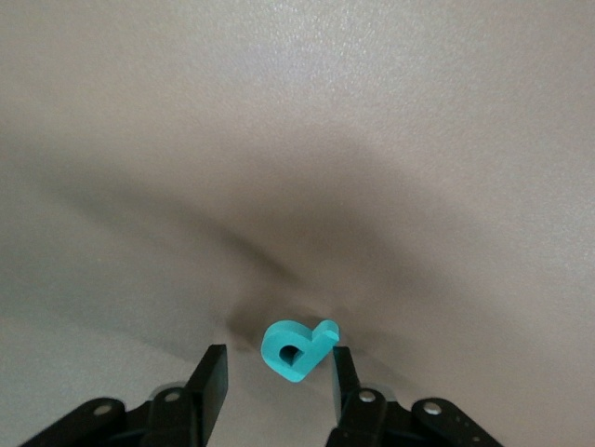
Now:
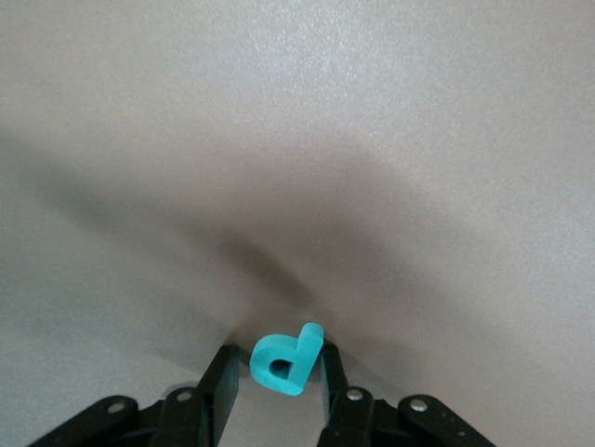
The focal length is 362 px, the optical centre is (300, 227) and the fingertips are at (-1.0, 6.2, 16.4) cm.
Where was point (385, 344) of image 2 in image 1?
[392, 336]
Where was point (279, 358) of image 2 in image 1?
[289, 341]
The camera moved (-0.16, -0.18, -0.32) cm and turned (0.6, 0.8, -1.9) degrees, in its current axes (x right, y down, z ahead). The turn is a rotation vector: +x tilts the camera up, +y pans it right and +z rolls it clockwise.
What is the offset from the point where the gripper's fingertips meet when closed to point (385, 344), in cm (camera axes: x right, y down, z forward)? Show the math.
Match in image 1: (392, 336)
Lens distortion: small
Without the rotation = (392, 336) rotated by (-0.6, -0.8, 1.9) degrees = (383, 343)
Shift in x = 383 - 385 = -2 px, too small to triangulate
Depth by eye ≈ 15.0 cm
Right of the camera = (x - centre x) * depth / focal length = (385 - 300) * 15.0 / 362 = 3.5 cm
Down from the camera = (y - centre y) * depth / focal length = (344 - 227) * 15.0 / 362 = 4.8 cm
From the fingertips = (right, down, depth) - fingertips = (3.5, 4.8, 15.0) - (-1.0, 6.2, 16.4) = (4.5, -1.4, -1.4) cm
Would closing now pinch that exact spot? maybe
